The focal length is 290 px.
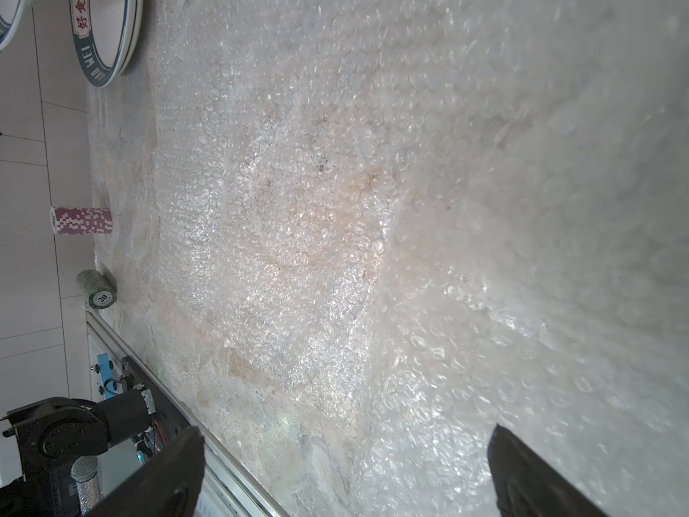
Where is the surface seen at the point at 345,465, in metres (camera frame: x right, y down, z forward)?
(0.001, 0.162, 0.238)

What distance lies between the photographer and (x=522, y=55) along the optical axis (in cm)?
14.5

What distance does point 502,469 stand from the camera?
83mm

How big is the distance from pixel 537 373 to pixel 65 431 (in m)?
0.511

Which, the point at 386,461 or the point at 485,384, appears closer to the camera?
the point at 485,384

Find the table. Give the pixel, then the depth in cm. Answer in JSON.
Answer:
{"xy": [280, 447], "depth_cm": 28.7}

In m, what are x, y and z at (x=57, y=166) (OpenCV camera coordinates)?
(-0.538, -0.159, 0.548)

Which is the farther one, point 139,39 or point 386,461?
point 139,39

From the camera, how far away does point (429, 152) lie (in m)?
0.175

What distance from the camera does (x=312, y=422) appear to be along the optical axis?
0.841ft

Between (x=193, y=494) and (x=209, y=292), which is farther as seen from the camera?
(x=209, y=292)

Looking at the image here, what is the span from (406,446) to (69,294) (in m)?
0.742

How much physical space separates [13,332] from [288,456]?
0.652 m

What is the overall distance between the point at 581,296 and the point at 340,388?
0.172 m

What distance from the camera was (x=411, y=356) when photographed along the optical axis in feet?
0.637

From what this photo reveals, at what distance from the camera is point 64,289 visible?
0.599 m

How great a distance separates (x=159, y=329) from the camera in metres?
0.430

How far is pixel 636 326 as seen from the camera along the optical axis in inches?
5.07
